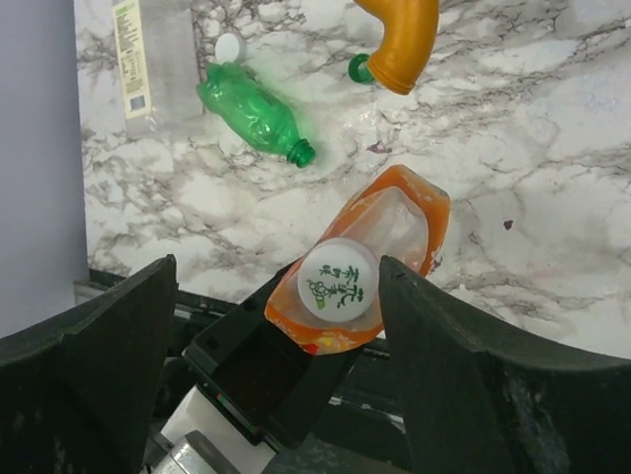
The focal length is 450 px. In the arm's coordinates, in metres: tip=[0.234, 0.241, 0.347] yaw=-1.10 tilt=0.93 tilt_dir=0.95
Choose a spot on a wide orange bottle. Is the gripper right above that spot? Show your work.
Wide orange bottle: pixel (324, 304)
Spot straight below the gripper: (305, 259)
Gap right in the picture ≈ 0.007 m
Gap up in the picture ≈ -0.016 m
Picture right, in the arm's axes = (cos(yaw), sin(yaw)) = (cos(-1.10), sin(-1.10)) = (0.454, -0.891)
Picture up, in the arm's axes = (-sin(yaw), cos(yaw)) = (0.891, 0.454)
Move = gap right × picture right + gap up × picture up = 0.007 × (0.454, -0.891) + (-0.016) × (0.891, 0.454) = (-0.011, -0.014) m
Goal = tip + move = (0.234, 0.241) + (-0.011, -0.014) = (0.223, 0.227) m
Length of the move = √((-0.011)² + (-0.014)²) = 0.018 m
Lined up (within 0.02 m)? 0.018 < 0.02, so yes
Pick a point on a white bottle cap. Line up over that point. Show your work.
White bottle cap: pixel (339, 272)
Spot straight below the gripper: (305, 259)
Gap right in the picture ≈ 0.012 m
Gap up in the picture ≈ -0.004 m
Picture right, in the arm's axes = (cos(yaw), sin(yaw)) = (cos(-1.10), sin(-1.10)) = (0.454, -0.891)
Picture up, in the arm's axes = (-sin(yaw), cos(yaw)) = (0.891, 0.454)
Move = gap right × picture right + gap up × picture up = 0.012 × (0.454, -0.891) + (-0.004) × (0.891, 0.454) = (0.002, -0.013) m
Goal = tip + move = (0.234, 0.241) + (0.002, -0.013) = (0.236, 0.228) m
Length of the move = √(0.002² + (-0.013)²) = 0.013 m
Lined up before moving (within 0.02 m)? 0.013 < 0.02, so yes
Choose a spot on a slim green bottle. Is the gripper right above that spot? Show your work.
Slim green bottle: pixel (258, 117)
Spot straight below the gripper: (305, 259)
Gap right in the picture ≈ -0.208 m
Gap up in the picture ≈ 0.096 m
Picture right, in the arm's axes = (cos(yaw), sin(yaw)) = (cos(-1.10), sin(-1.10)) = (0.454, -0.891)
Picture up, in the arm's axes = (-sin(yaw), cos(yaw)) = (0.891, 0.454)
Move = gap right × picture right + gap up × picture up = -0.208 × (0.454, -0.891) + 0.096 × (0.891, 0.454) = (-0.009, 0.229) m
Goal = tip + move = (0.234, 0.241) + (-0.009, 0.229) = (0.225, 0.470) m
Length of the move = √((-0.009)² + 0.229²) = 0.229 m
Lined up (within 0.02 m)? 0.229 ≥ 0.02, so no
